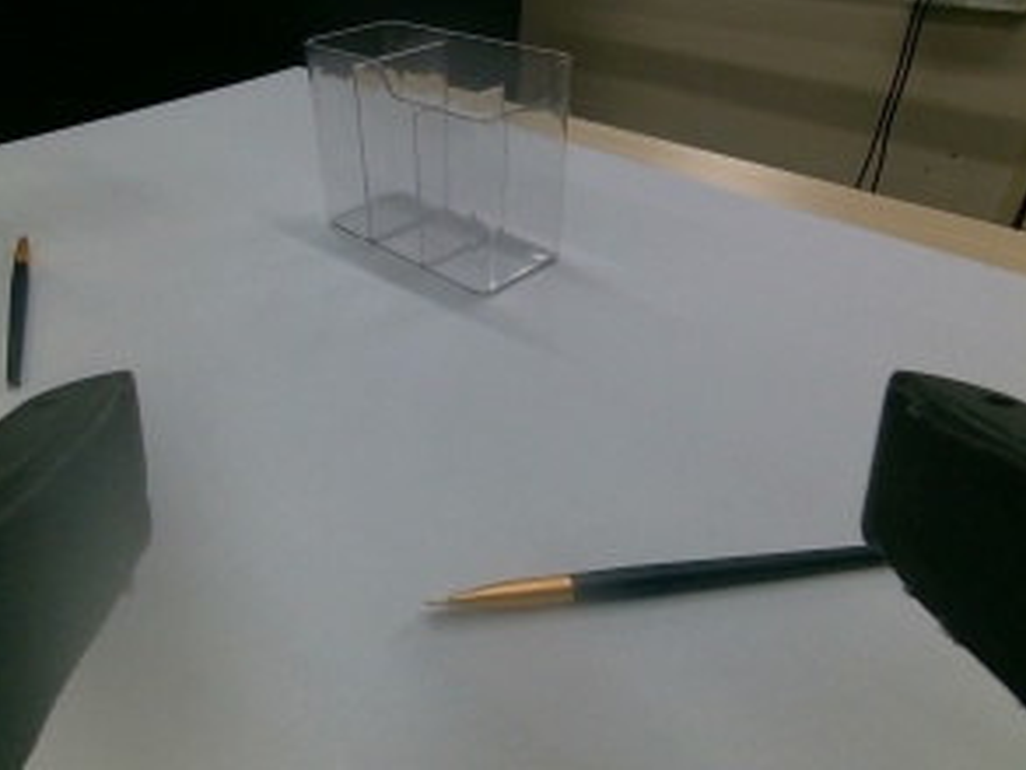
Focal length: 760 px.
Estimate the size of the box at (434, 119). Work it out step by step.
Actual span: about 12.3 cm
Edges: (425, 268), (440, 30)
Apparent span = sqrt((440 - 425)^2 + (268 - 30)^2) = 238 px
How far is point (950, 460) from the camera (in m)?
0.070
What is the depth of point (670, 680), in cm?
19.5
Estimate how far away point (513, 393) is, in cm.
29.8
